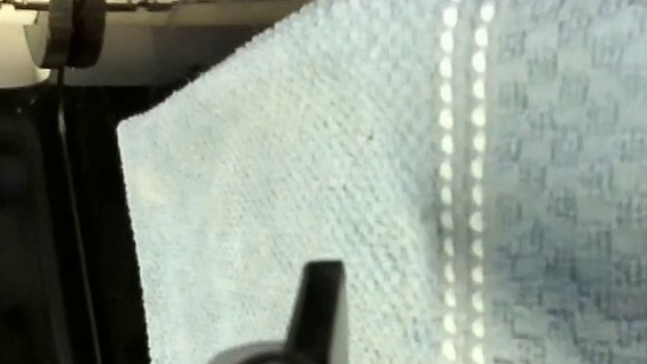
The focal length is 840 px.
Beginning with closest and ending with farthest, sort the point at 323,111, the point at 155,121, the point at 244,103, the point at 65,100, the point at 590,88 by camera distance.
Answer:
the point at 590,88 < the point at 323,111 < the point at 244,103 < the point at 155,121 < the point at 65,100

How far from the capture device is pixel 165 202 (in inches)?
15.36

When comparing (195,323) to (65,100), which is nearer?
(195,323)

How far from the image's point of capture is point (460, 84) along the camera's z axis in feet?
0.595

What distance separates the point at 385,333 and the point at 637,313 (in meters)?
0.075

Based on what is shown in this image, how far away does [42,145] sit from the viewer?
72.8 centimetres

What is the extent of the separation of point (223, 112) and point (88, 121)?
1.184ft

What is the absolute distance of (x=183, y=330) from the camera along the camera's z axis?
0.391m

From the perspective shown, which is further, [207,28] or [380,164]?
[207,28]

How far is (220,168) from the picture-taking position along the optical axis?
0.314 m

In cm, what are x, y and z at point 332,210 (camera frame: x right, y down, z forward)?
(0.3, 0.8, 23.4)

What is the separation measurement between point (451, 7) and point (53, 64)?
0.519m

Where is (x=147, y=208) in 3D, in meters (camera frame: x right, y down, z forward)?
(-0.083, 0.013, 0.412)

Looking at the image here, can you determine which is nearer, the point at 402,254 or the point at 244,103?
the point at 402,254

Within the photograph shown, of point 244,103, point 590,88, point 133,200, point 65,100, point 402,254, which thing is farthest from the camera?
point 65,100

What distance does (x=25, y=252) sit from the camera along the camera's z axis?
0.710m

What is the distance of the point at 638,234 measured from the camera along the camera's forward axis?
0.152 meters

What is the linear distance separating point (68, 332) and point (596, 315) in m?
0.592

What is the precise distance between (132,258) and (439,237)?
0.421 m

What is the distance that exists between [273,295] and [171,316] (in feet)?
0.456

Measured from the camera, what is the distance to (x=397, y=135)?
0.656ft

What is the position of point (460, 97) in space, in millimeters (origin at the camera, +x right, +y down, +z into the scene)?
(30, -18, 182)

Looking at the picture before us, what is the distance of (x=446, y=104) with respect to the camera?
0.185 m
